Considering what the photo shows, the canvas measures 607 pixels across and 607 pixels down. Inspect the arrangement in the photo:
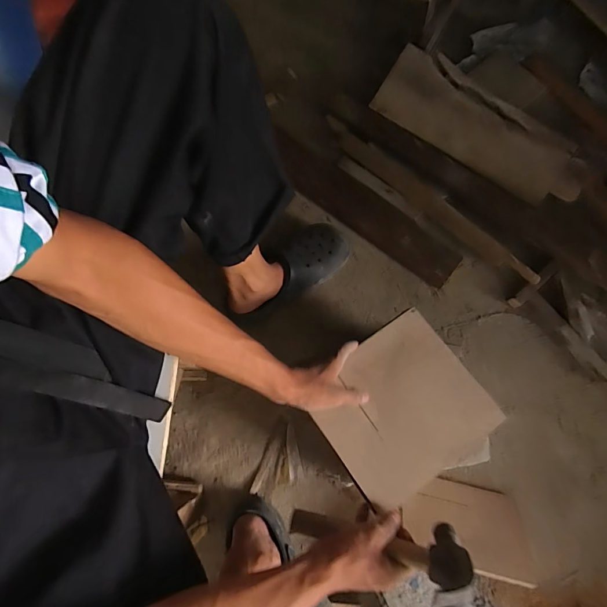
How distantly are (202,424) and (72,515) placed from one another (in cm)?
35.7

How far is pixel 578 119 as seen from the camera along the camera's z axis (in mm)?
787

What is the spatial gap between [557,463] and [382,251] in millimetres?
501

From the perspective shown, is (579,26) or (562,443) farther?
(579,26)

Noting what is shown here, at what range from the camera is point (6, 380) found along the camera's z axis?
29.6cm

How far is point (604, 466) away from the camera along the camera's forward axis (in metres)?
0.64

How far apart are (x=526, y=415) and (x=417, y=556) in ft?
1.26

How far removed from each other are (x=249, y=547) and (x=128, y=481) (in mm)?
260

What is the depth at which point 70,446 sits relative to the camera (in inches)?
12.60

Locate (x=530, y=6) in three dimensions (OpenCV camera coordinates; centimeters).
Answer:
(56.3, -73.5, 89.2)

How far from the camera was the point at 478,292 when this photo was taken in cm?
72.0

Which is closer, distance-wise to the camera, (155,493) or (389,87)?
(155,493)

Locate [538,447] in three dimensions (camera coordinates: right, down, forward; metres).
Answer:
(0.425, 0.260, 0.651)

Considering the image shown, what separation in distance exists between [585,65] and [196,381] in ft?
3.78

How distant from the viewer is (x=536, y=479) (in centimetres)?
63.5

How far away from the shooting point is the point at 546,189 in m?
0.75

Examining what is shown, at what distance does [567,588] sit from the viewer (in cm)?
58.8

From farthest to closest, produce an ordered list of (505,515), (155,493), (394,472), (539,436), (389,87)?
1. (389,87)
2. (539,436)
3. (505,515)
4. (394,472)
5. (155,493)

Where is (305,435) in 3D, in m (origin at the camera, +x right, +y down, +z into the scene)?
(0.004, 0.245, 0.669)

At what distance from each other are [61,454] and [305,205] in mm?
613

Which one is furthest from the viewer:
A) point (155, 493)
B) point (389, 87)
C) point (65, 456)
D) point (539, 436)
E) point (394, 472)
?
point (389, 87)

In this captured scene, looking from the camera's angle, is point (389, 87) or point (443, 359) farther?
point (389, 87)

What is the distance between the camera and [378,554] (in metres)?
0.40
